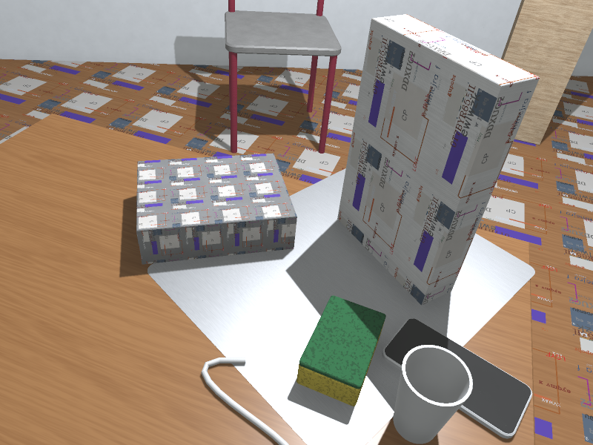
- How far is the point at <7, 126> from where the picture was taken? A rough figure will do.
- The depth is 2.10 metres.
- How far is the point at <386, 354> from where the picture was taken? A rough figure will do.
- The depth is 0.57 metres.
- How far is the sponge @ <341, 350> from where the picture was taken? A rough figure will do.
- The depth is 0.53 metres.
